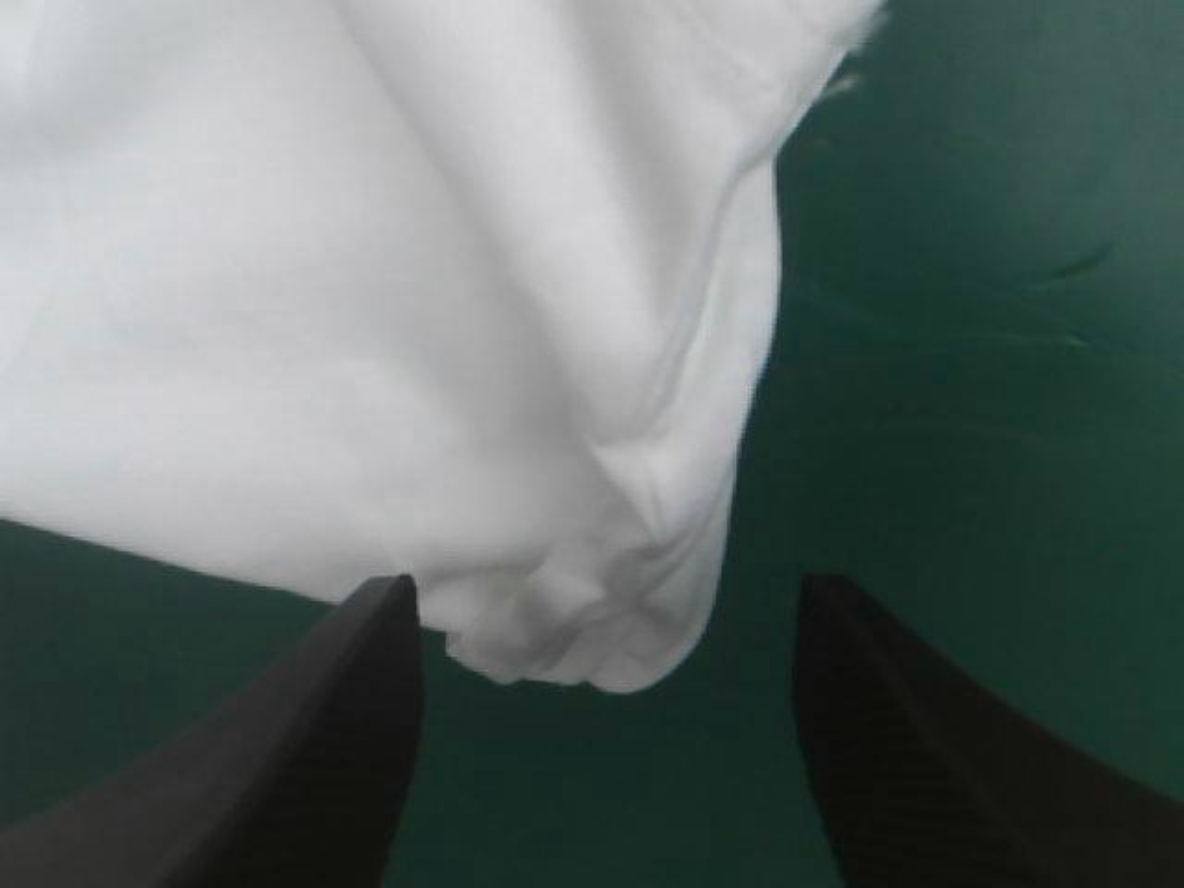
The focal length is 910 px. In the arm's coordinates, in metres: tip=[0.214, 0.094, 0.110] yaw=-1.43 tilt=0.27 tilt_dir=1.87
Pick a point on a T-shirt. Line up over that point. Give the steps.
T-shirt: at (383, 285)
Going straight down, the gripper lands at: (604, 631)
Gap right in the picture ~ -0.044 m
Gap up in the picture ~ 0.037 m
Picture right, in the arm's axes = (cos(yaw), sin(yaw)) = (cos(-1.43), sin(-1.43)) = (0.140, -0.990)
Picture up, in the arm's axes = (-sin(yaw), cos(yaw)) = (0.990, 0.140)
Move = gap right * picture right + gap up * picture up = -0.044 * (0.140, -0.990) + 0.037 * (0.990, 0.140) = (0.030, 0.049) m
Target = tip + move = (0.214, 0.094) + (0.030, 0.049) = (0.244, 0.143) m
Distance to move = sqrt(0.030**2 + 0.049**2) = 0.057 m
Lined up to begin with (within 0.02 m)? 0.057 >= 0.02, so no
